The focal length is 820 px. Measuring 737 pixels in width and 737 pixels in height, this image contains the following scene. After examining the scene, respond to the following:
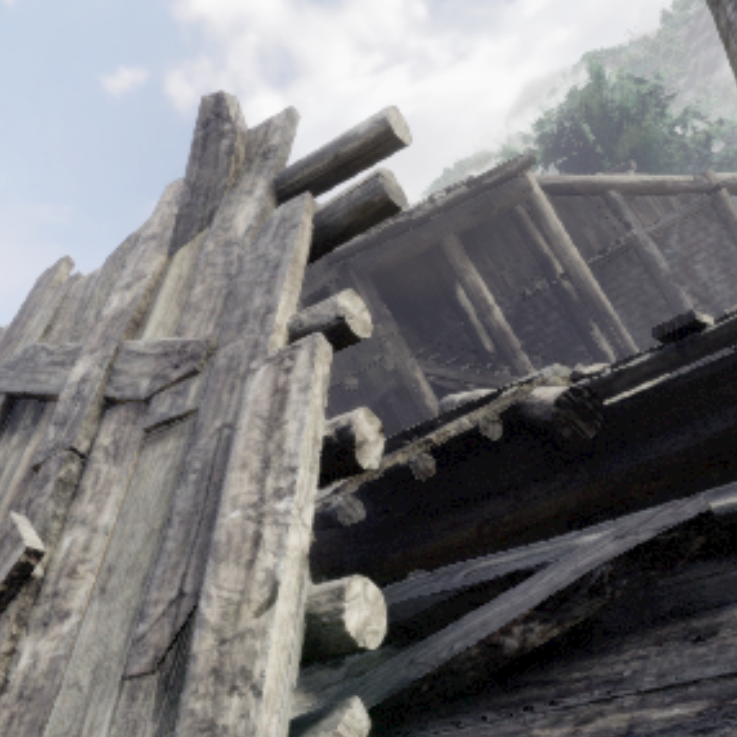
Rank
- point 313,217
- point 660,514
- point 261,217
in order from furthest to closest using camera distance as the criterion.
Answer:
1. point 261,217
2. point 313,217
3. point 660,514

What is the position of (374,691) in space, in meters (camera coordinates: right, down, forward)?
(0.02, 1.12, 2.76)

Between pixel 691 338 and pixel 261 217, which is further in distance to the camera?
pixel 691 338

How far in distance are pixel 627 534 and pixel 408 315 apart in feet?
60.7

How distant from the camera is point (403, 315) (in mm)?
20903

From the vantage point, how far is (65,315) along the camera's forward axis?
5722 mm

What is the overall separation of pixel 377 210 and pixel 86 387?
5.97ft

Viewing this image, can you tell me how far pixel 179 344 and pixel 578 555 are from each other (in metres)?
2.34

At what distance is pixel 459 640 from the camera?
2636 millimetres

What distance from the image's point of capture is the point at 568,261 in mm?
19044

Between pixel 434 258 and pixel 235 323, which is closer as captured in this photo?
pixel 235 323

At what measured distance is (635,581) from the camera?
235 centimetres

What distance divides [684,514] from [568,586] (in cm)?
40

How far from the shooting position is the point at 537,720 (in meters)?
2.19

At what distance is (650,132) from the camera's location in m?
38.4

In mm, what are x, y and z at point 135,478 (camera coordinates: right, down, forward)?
(-1064, 510, 3734)

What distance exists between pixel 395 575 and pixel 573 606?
589cm

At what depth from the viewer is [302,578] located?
2647 mm

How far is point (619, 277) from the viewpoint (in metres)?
21.4

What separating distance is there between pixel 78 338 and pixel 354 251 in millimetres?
13670

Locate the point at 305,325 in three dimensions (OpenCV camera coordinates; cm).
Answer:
(-28, -18, 373)

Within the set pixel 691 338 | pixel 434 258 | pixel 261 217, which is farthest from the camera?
pixel 434 258

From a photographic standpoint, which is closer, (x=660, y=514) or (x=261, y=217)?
(x=660, y=514)
